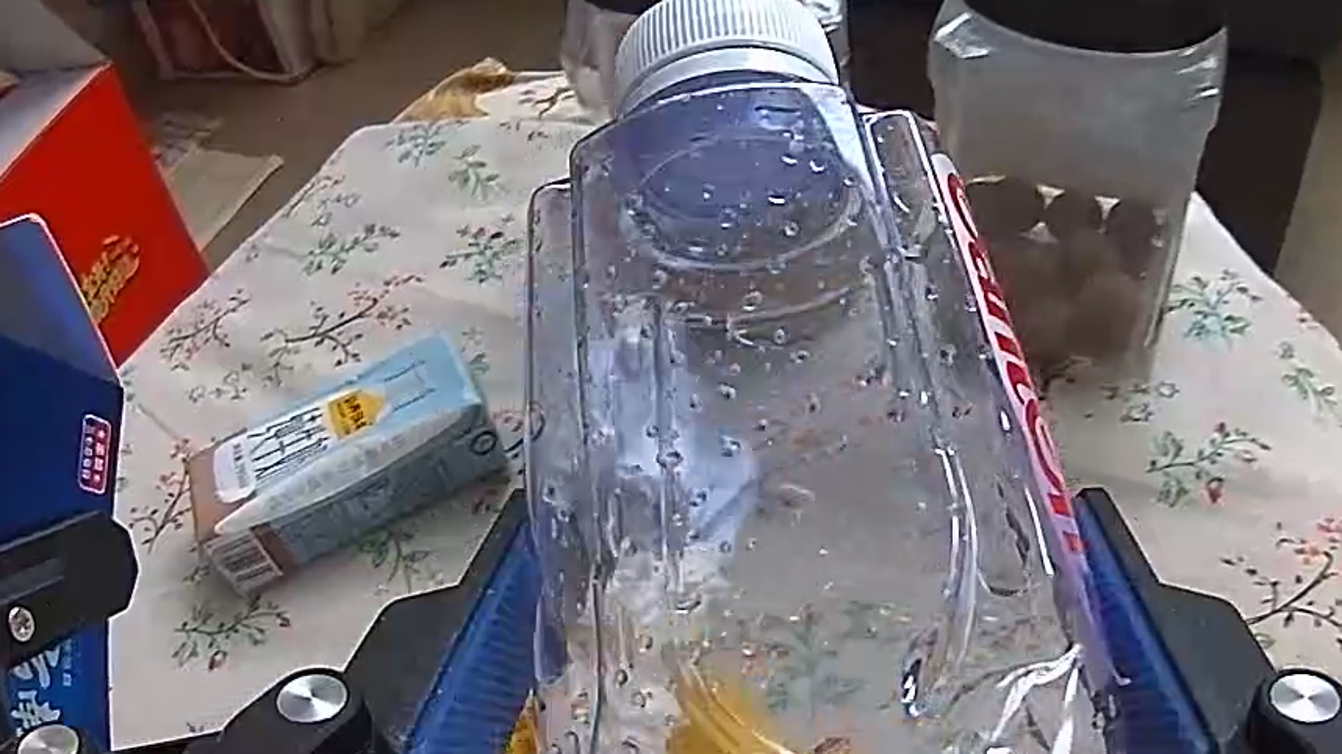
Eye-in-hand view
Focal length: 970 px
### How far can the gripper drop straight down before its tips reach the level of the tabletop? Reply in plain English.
The drop is 160 mm.

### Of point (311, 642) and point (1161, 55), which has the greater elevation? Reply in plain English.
Point (1161, 55) is higher.

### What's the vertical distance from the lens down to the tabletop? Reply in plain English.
The camera is at 274 mm.

